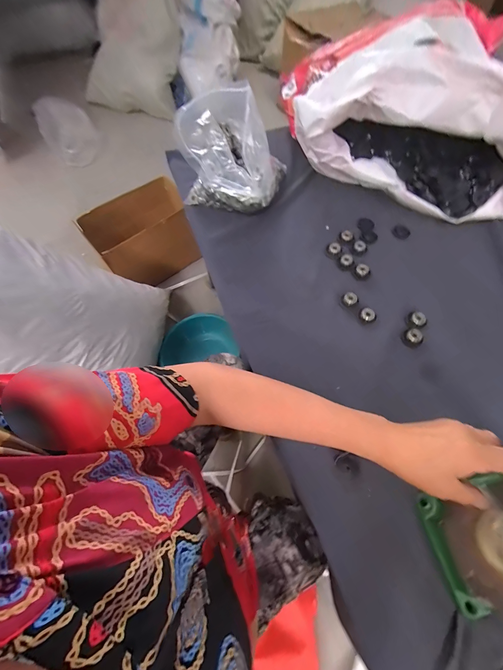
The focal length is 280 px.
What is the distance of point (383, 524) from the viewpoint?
1.155ft

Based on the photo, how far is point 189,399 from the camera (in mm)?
294

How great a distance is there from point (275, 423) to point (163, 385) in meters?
0.137

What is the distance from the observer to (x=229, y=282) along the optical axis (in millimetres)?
493

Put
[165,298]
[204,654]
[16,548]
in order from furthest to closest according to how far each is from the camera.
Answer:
[165,298], [204,654], [16,548]

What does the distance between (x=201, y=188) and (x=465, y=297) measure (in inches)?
21.37

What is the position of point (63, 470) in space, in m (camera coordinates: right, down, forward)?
(-0.128, 0.092, 0.189)

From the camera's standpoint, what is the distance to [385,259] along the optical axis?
51.6 cm

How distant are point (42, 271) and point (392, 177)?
74.6 centimetres

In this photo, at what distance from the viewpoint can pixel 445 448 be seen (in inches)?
10.92

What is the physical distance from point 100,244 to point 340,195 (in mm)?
981

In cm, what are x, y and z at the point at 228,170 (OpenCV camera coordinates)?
(-4.4, -32.1, 54.1)

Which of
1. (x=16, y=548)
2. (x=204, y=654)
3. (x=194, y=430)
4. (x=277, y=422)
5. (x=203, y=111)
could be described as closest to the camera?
(x=16, y=548)

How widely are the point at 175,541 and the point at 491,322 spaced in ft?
1.849

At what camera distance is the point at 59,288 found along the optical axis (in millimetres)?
616

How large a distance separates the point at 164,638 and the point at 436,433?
28.5cm

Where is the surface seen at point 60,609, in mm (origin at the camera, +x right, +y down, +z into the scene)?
(-97, 140, 141)

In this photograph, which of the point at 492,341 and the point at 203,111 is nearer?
the point at 492,341

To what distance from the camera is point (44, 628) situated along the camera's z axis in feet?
0.435

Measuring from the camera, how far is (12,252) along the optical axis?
535 mm

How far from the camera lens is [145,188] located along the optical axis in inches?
39.68

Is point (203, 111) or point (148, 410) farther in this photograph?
point (203, 111)

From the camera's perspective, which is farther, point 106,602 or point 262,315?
point 262,315
